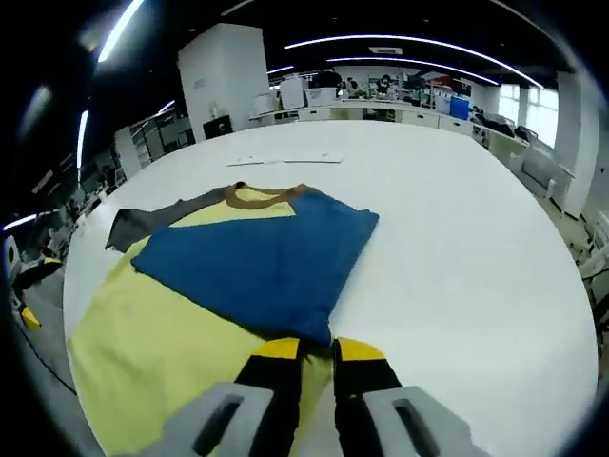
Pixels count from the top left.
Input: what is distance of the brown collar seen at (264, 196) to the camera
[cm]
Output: about 27.4 cm
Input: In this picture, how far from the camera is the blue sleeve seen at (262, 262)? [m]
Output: about 0.177 m
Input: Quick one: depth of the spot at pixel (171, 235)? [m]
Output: about 0.232 m
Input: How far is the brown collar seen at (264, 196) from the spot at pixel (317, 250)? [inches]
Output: about 5.6 in
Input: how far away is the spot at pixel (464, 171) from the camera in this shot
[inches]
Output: about 11.9 in
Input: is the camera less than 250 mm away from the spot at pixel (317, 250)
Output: yes
